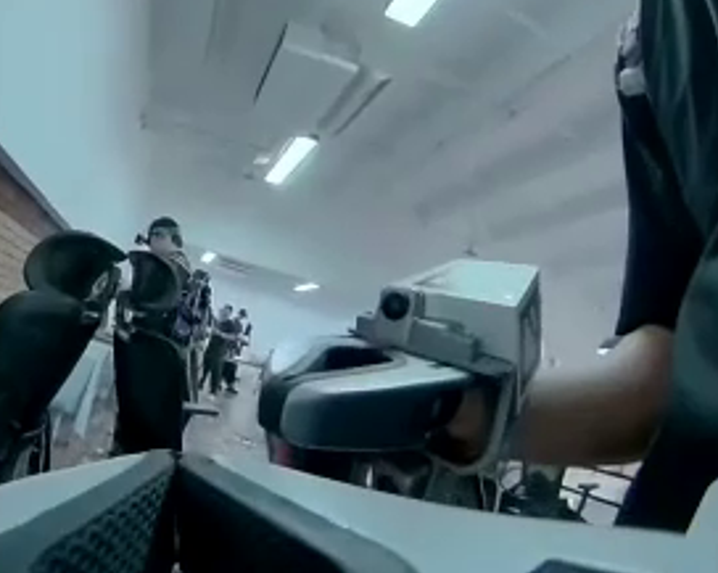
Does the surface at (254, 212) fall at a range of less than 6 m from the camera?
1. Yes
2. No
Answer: 1
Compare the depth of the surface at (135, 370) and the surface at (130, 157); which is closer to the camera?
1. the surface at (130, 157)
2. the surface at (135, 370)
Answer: 2
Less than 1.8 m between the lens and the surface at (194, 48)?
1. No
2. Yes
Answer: 1
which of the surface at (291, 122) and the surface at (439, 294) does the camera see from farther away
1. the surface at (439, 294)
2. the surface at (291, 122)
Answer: 2
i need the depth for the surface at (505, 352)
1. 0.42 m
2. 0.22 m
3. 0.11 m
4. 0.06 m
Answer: 2
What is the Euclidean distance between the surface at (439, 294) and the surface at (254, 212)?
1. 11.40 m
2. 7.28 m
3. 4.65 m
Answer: 3
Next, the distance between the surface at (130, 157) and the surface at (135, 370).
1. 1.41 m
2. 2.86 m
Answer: 2
